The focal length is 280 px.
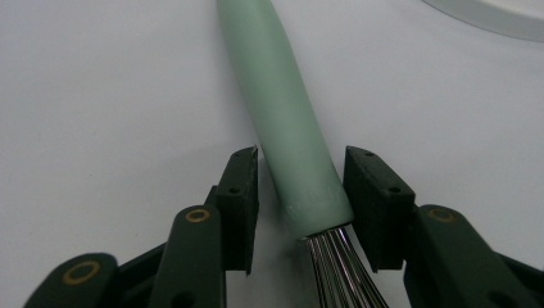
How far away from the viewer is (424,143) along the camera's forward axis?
0.119 meters

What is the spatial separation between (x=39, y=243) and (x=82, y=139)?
0.150ft

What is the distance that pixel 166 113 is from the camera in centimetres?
12.5

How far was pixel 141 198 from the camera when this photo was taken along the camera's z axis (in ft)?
0.382

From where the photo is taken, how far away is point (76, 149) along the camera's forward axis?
12.2 cm

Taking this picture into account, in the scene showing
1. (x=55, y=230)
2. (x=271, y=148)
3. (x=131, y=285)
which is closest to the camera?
(x=131, y=285)

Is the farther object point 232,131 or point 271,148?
point 232,131

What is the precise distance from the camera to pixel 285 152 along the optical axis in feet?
0.301

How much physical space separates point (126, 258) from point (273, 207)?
6.3 centimetres

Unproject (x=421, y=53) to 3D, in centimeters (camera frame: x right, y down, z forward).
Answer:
(6.9, -4.7, 12.9)

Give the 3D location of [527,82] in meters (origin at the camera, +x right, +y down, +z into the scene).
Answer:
(0.115, -0.032, 0.124)

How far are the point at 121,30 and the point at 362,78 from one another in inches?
4.64

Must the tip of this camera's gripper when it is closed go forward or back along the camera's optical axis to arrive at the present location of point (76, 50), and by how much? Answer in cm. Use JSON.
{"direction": "forward", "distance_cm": 1.9}

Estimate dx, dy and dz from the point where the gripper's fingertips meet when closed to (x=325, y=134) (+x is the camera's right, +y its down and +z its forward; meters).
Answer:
(0.013, -0.016, 0.008)

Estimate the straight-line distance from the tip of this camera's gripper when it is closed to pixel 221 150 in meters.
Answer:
0.033

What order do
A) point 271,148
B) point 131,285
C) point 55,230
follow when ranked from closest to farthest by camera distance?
point 131,285 < point 271,148 < point 55,230

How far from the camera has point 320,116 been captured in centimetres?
12.3

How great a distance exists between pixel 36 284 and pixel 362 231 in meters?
0.127

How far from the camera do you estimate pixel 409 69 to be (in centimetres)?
12.7

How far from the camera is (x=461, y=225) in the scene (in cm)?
6.2

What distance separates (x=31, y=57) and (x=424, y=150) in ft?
0.611

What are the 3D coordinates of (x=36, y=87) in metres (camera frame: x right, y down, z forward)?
(-0.110, -0.031, 0.129)

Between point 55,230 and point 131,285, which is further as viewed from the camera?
point 55,230

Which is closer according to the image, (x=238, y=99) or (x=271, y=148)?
(x=271, y=148)

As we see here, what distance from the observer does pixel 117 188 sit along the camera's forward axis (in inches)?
4.64

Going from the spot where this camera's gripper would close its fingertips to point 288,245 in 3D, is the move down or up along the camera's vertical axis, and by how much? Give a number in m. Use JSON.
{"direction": "down", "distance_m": 0.029}

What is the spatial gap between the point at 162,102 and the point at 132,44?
34 mm
